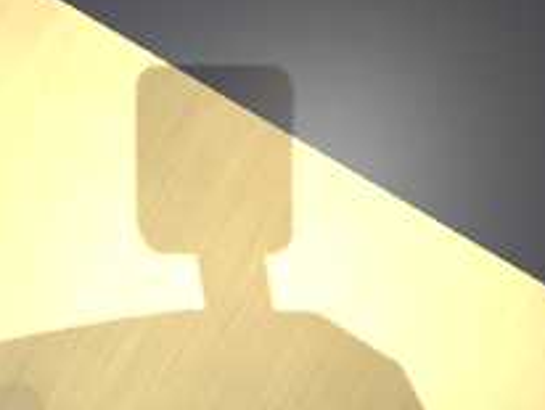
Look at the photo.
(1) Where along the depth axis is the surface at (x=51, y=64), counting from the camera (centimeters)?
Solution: 22.1 centimeters
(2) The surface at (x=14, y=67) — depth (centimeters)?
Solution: 22.1 centimeters
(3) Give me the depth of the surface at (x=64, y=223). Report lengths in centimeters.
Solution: 21.9 centimeters
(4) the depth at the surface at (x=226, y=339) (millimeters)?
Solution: 220 millimeters
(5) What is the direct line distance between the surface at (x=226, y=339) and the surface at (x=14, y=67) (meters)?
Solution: 0.094 meters
